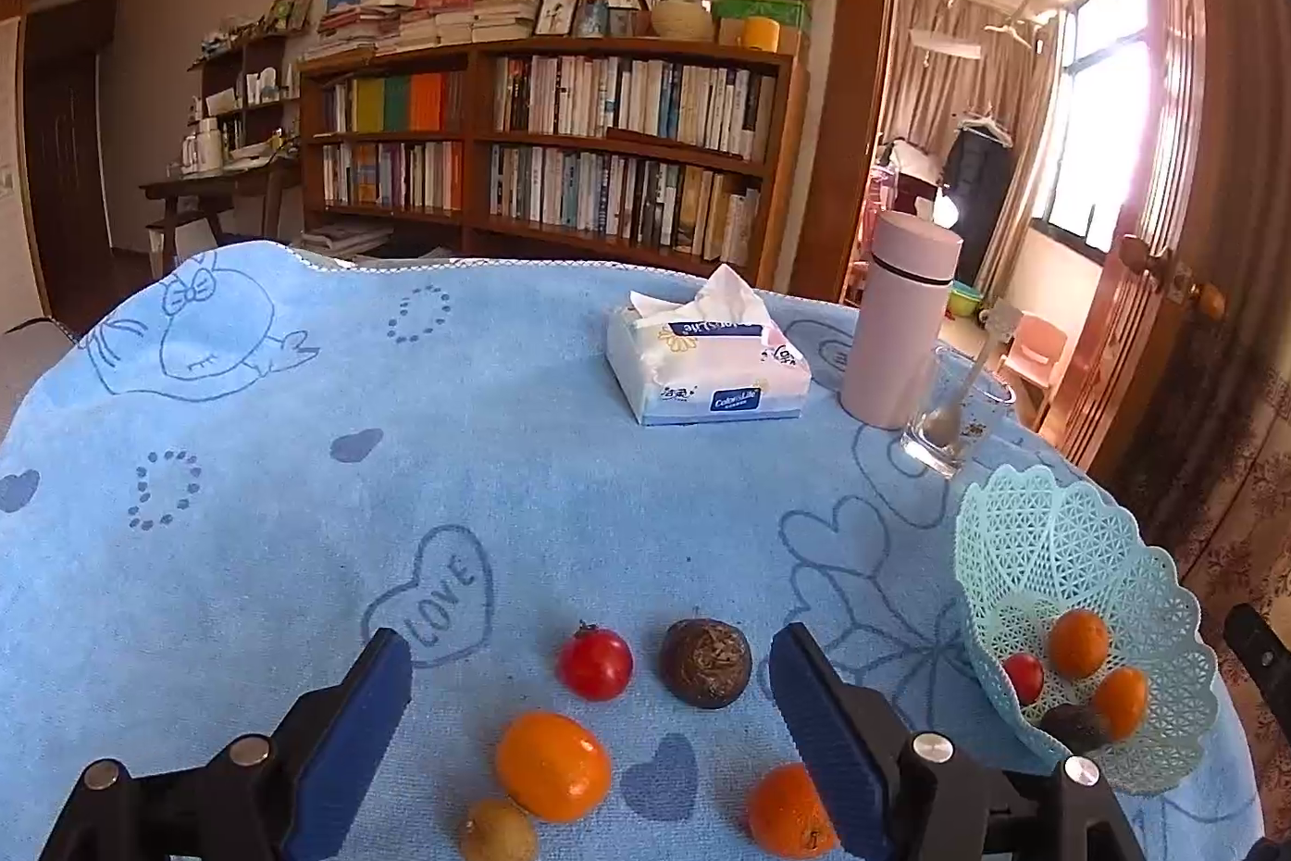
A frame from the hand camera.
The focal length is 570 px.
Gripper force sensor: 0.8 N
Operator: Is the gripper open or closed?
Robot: The gripper is open.
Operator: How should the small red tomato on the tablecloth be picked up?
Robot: Gently, without squeezing hard
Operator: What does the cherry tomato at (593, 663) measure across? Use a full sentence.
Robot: The real width of the cherry tomato at (593, 663) is roughly 3.0cm.
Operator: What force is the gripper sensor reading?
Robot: The gripper force sensor reads 0.8 N.
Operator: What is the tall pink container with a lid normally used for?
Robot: Holding drinks
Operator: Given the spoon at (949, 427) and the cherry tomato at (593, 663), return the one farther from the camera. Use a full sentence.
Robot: Between the spoon at (949, 427) and the cherry tomato at (593, 663), the object deeper in the scene is the spoon.
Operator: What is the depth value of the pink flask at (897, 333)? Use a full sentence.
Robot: From where the picture was taken, the pink flask at (897, 333) is about 35.2cm away.
